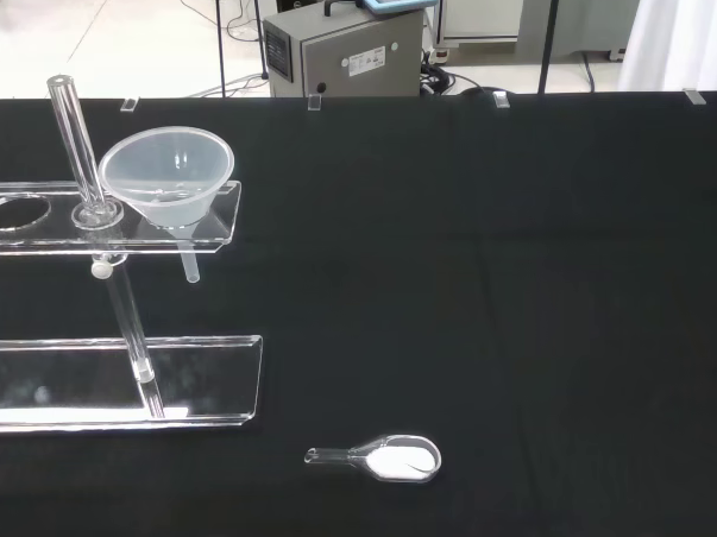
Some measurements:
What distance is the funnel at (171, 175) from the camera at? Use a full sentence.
Looking through the camera, the funnel at (171, 175) is about 542 millimeters away.
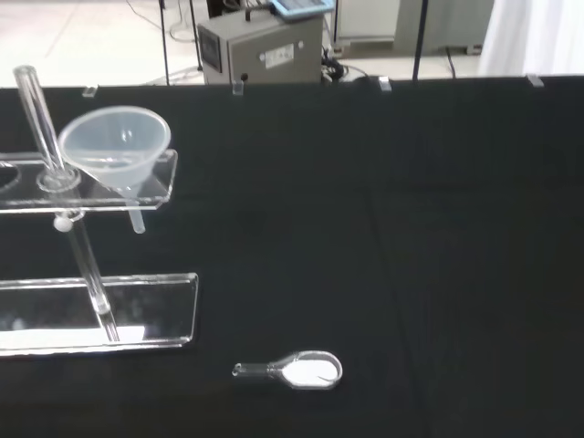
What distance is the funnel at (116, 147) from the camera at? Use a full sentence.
Looking through the camera, the funnel at (116, 147) is about 510 millimeters away.
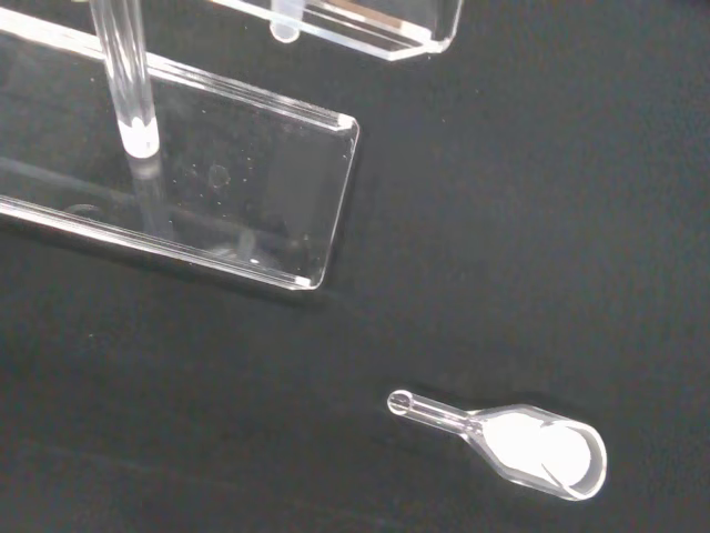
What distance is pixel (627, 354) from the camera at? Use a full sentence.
Looking through the camera, pixel (627, 354) is about 358 millimeters away.
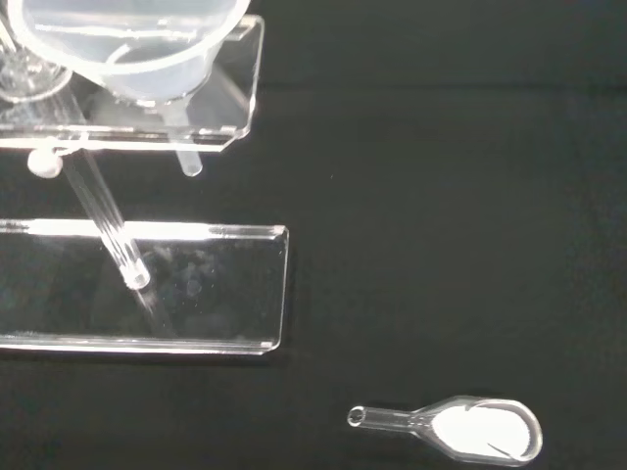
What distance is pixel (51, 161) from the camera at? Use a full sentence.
Looking through the camera, pixel (51, 161) is about 272 millimeters away.
